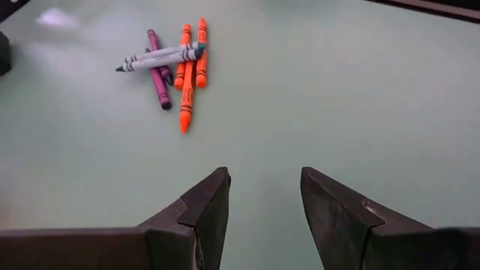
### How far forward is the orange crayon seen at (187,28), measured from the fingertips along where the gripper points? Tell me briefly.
17.1 centimeters or so.

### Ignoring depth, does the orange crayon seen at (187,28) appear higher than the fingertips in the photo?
Yes.

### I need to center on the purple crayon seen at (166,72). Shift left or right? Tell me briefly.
Going by the photo, left.

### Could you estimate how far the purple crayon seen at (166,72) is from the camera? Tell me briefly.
I'd say 22.1 centimeters.

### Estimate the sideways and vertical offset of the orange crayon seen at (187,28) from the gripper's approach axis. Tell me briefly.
Shift 6.6 centimeters to the left and 7.6 centimeters up.

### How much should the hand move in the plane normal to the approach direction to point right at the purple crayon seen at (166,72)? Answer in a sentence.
The gripper should go 8.0 centimeters to the left and 3.6 centimeters up.

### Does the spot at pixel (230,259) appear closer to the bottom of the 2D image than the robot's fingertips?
Yes.

